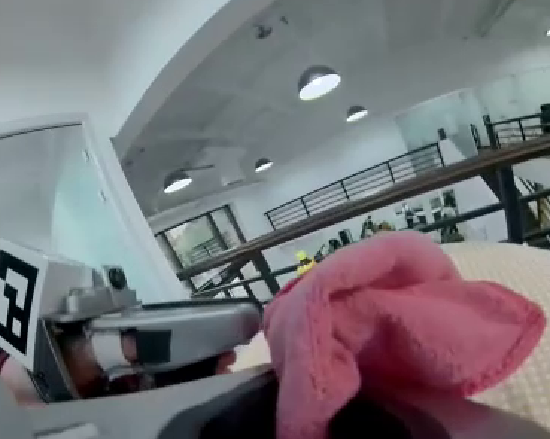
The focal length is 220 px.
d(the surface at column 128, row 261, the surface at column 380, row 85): 6.78 m
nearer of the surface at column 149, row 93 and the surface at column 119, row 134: the surface at column 149, row 93
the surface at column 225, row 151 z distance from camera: 5.40 m
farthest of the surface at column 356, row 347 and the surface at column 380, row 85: the surface at column 380, row 85
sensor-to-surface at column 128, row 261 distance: 1.64 m
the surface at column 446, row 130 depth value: 5.53 m
